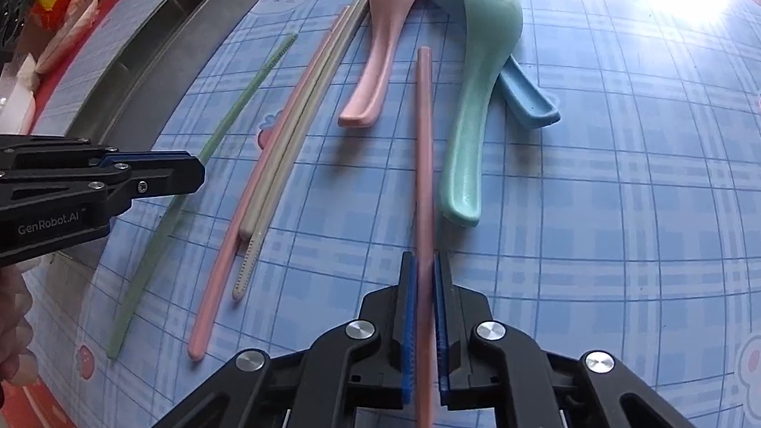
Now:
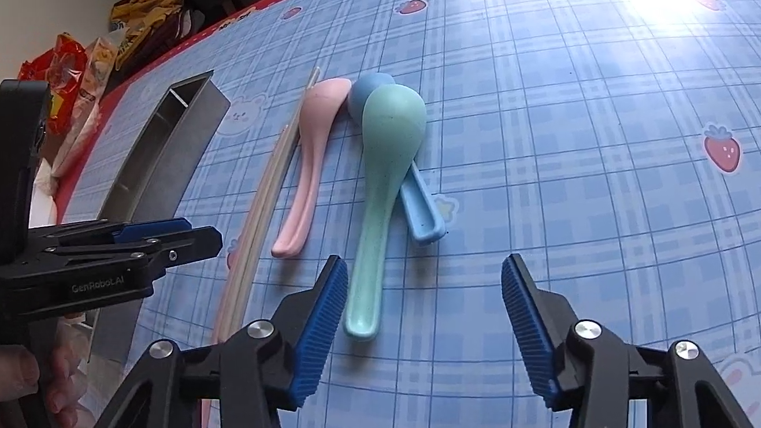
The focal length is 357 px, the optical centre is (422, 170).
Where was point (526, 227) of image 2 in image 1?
[627, 132]
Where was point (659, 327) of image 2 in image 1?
[740, 245]
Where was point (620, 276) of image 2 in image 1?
[708, 192]
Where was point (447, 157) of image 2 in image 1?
[543, 56]
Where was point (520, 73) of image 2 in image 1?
[605, 4]
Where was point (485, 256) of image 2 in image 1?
[590, 152]
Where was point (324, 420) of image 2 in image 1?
hidden
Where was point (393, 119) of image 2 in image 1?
[503, 2]
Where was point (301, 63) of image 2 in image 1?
out of view
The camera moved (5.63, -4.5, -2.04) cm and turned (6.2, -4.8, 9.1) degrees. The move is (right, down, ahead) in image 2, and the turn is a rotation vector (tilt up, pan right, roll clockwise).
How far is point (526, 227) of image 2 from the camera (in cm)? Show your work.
Match in image 1: (627, 132)
Lens distortion: too large to triangulate
Depth ≈ 16.0 cm
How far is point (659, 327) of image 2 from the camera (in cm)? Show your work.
Match in image 1: (740, 245)
Lens distortion: too large to triangulate
Depth ≈ 11.5 cm
